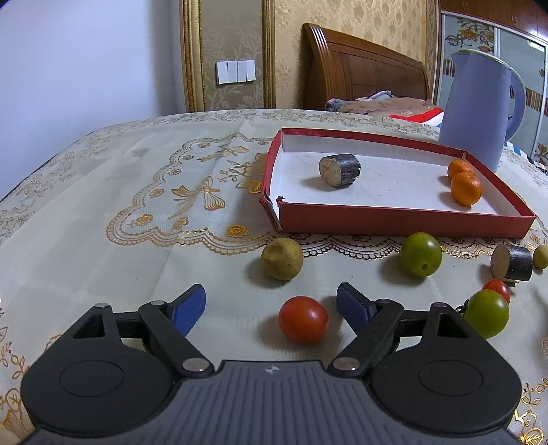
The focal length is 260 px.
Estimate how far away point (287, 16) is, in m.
0.901
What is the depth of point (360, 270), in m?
0.183
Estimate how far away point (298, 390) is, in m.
0.051
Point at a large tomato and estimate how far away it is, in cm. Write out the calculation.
Pixel: (303, 319)
Edges: (278, 314), (328, 326)
Size in the image = √((328 − 278)² + (326 − 314)²) = 51 px
True size ≈ 2.8 cm
Depth = focal length × true size / size in the image = 260 × 2.8 / 51 = 14.3 cm
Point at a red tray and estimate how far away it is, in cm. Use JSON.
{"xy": [394, 222], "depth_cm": 19.7}
